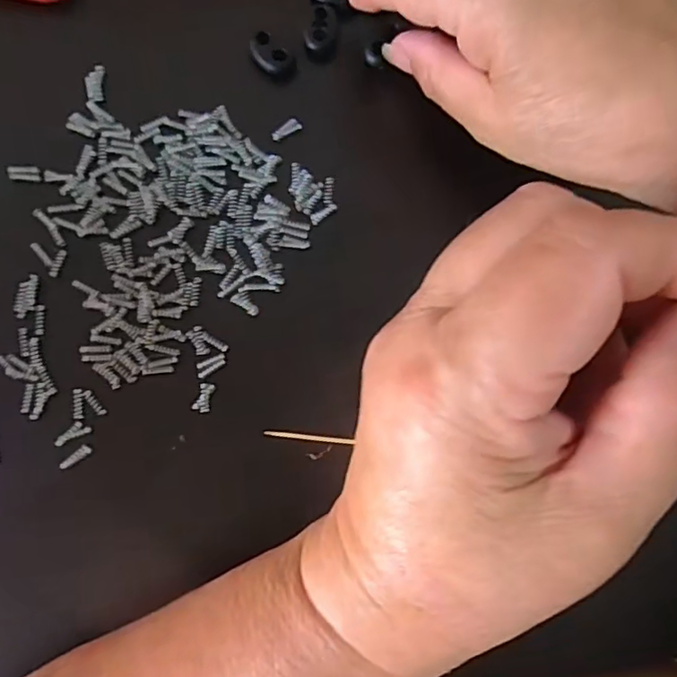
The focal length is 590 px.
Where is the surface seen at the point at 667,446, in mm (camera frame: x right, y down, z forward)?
(64, 21, 117)

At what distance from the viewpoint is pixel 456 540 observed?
0.395 feet

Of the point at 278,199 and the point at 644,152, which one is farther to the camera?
the point at 278,199

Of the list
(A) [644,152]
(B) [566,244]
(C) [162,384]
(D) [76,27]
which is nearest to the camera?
(B) [566,244]

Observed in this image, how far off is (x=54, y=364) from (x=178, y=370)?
0.156 feet

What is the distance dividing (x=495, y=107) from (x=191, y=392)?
0.147 meters

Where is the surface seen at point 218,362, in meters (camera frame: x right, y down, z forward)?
(-0.046, 0.009, 0.227)

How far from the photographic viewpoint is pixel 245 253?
0.234 m

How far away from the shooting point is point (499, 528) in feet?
0.388

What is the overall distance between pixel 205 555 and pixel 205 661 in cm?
6.7

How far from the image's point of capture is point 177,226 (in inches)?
9.15

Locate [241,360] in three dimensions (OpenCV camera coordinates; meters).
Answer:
(-0.038, 0.008, 0.229)

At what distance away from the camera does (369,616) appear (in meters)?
0.137

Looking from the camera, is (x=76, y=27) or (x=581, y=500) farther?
(x=76, y=27)

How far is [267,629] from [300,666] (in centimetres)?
1.2

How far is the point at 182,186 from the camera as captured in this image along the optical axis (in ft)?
0.777

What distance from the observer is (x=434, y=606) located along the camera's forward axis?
0.128 m

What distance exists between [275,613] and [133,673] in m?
0.045

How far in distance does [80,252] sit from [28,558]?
4.68 inches

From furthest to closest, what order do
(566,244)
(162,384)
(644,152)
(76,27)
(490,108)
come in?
(76,27)
(162,384)
(490,108)
(644,152)
(566,244)

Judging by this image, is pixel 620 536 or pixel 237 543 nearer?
pixel 620 536

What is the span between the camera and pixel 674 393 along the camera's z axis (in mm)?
116

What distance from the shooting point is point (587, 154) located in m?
0.184
